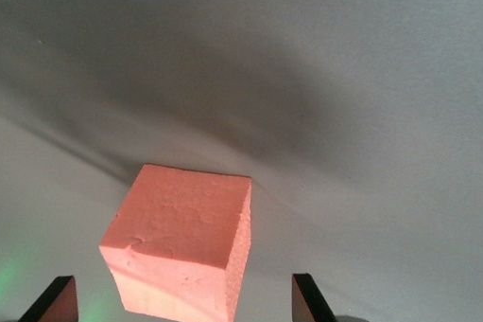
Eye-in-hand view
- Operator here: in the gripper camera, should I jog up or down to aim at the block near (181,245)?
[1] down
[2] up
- 2
